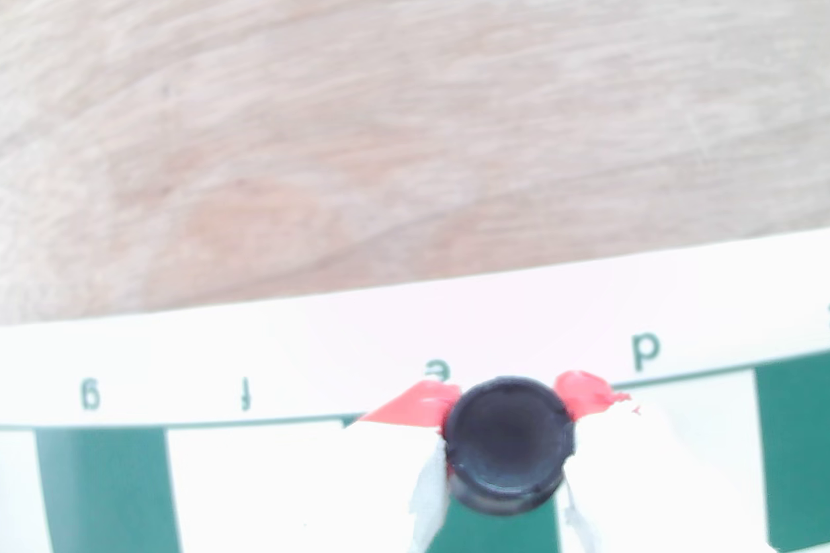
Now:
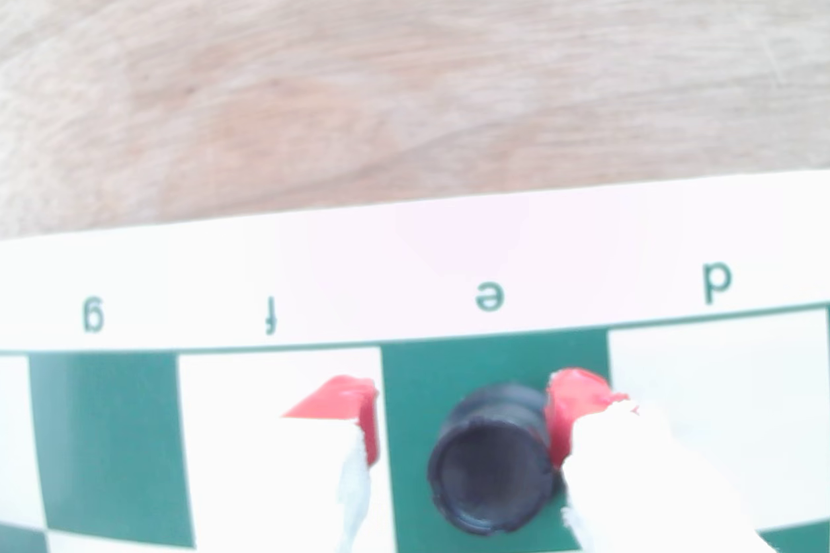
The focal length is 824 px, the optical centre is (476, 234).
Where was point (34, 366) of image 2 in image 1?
[40, 439]
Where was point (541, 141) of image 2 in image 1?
[481, 229]
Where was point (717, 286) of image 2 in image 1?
[646, 354]
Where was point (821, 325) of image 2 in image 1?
[747, 385]
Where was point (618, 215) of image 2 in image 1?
[552, 295]
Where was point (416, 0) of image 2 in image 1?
[365, 100]
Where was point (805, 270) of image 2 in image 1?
[732, 335]
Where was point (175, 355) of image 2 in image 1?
[164, 429]
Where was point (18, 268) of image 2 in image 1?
[22, 352]
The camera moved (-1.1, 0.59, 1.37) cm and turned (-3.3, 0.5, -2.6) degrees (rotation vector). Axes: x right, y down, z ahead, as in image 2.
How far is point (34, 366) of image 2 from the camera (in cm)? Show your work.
Same point in image 1: (40, 439)
Lens distortion: too large to triangulate
Depth: about 13.9 cm
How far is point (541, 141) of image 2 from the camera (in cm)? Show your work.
Same point in image 1: (481, 229)
Lens distortion: small
With the camera's turn undone = (481, 229) rotated by (3.3, -0.5, 2.6) degrees = (475, 182)
Parallax in x = 475 - 541 = -66 px
Pixels from centre = 475 - 476 = -1 px
Depth = (focal length * move right - pixels from centre * move ahead) / parallax = (824 * (-1.1) - (-1) * 1.37) / (-66) = (-906.4 - (-1.37)) / (-66) = -905.03 / (-66) = 13.7 cm
